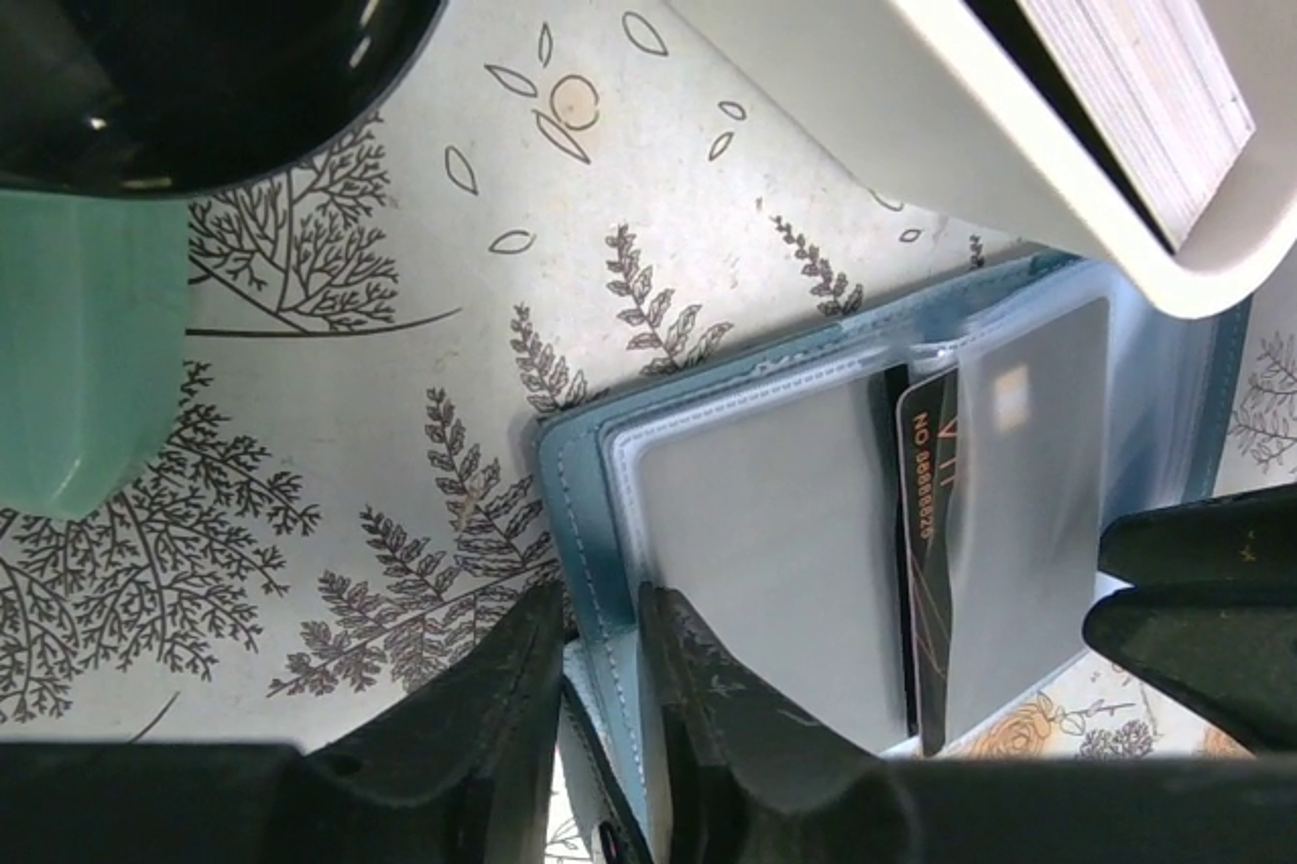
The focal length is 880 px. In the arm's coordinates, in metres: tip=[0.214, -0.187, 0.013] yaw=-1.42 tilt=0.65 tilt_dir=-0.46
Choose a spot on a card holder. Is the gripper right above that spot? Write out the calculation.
Card holder: pixel (576, 529)
Going straight down, the gripper lands at: (598, 602)
Offset right in the image ≈ -0.003 m
Offset up in the image ≈ 0.014 m
Image right, in the arm's axes = (cos(yaw), sin(yaw)) = (cos(-1.42), sin(-1.42)) = (0.150, -0.989)
Image up, in the arm's axes = (-sin(yaw), cos(yaw)) = (0.989, 0.150)
Move = offset right × image right + offset up × image up = -0.003 × (0.150, -0.989) + 0.014 × (0.989, 0.150) = (0.013, 0.005) m
New position = tip + move = (0.214, -0.187) + (0.013, 0.005) = (0.227, -0.182) m
Length of the move = √(0.013² + 0.005²) = 0.014 m
Lined up (within 0.02 m)? 0.014 < 0.02, so yes
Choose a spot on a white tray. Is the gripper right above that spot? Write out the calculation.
White tray: pixel (1072, 194)
Going straight down, the gripper lands at: (598, 602)
Offset right in the image ≈ 0.029 m
Offset up in the image ≈ 0.068 m
Image right, in the arm's axes = (cos(yaw), sin(yaw)) = (cos(-1.42), sin(-1.42)) = (0.150, -0.989)
Image up, in the arm's axes = (-sin(yaw), cos(yaw)) = (0.989, 0.150)
Move = offset right × image right + offset up × image up = 0.029 × (0.150, -0.989) + 0.068 × (0.989, 0.150) = (0.072, -0.018) m
New position = tip + move = (0.214, -0.187) + (0.072, -0.018) = (0.286, -0.205) m
Length of the move = √(0.072² + (-0.018)²) = 0.074 m
Lined up (within 0.02 m)? 0.074 ≥ 0.02, so no
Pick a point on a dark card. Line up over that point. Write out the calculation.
Dark card: pixel (930, 568)
Going straight down, the gripper lands at: (598, 602)
Offset right in the image ≈ 0.066 m
Offset up in the image ≈ -0.002 m
Image right, in the arm's axes = (cos(yaw), sin(yaw)) = (cos(-1.42), sin(-1.42)) = (0.150, -0.989)
Image up, in the arm's axes = (-sin(yaw), cos(yaw)) = (0.989, 0.150)
Move = offset right × image right + offset up × image up = 0.066 × (0.150, -0.989) + (-0.002) × (0.989, 0.150) = (0.008, -0.066) m
New position = tip + move = (0.214, -0.187) + (0.008, -0.066) = (0.222, -0.253) m
Length of the move = √(0.008² + (-0.066)²) = 0.066 m
Already lined up (within 0.02 m)? 0.066 ≥ 0.02, so no
